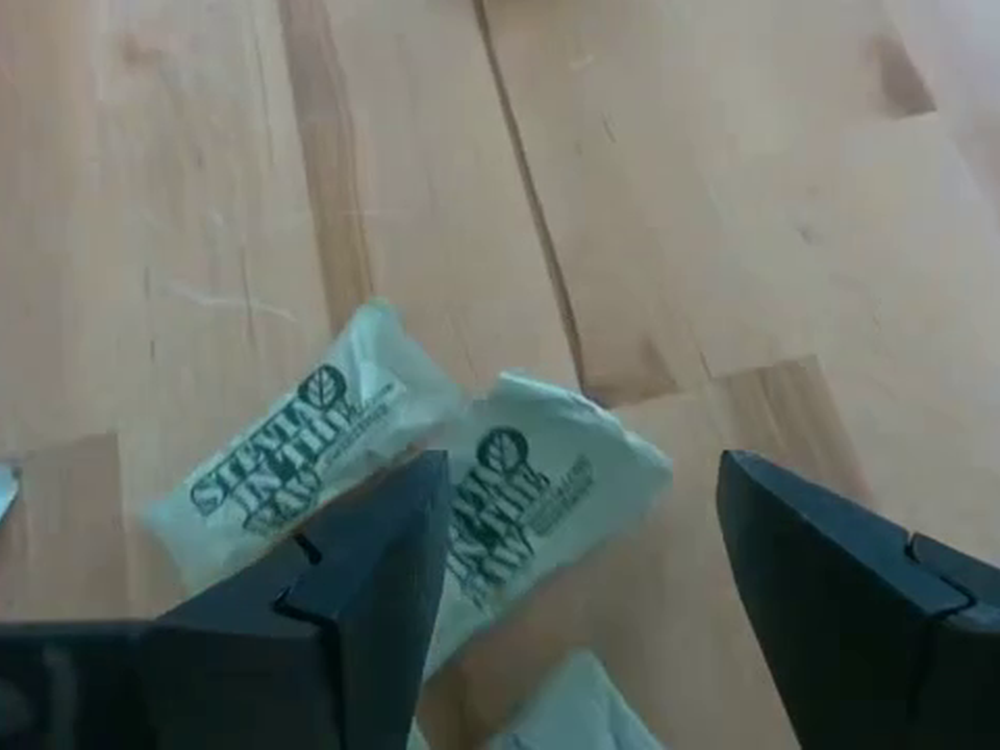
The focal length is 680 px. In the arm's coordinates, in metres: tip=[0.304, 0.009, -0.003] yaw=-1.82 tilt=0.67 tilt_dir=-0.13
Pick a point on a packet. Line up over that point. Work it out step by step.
Packet: at (376, 396)
Spot straight below the gripper: (600, 494)
Offset right in the image ≈ -0.041 m
Offset up in the image ≈ 0.019 m
Image right, in the arm's axes = (cos(yaw), sin(yaw)) = (cos(-1.82), sin(-1.82)) = (-0.247, -0.969)
Image up, in the arm's axes = (-sin(yaw), cos(yaw)) = (0.969, -0.247)
Move = offset right × image right + offset up × image up = -0.041 × (-0.247, -0.969) + 0.019 × (0.969, -0.247) = (0.029, 0.035) m
Goal = tip + move = (0.304, 0.009) + (0.029, 0.035) = (0.333, 0.044) m
Length of the move = √(0.029² + 0.035²) = 0.045 m
Lined up before the move (within 0.02 m)? 0.045 ≥ 0.02, so no
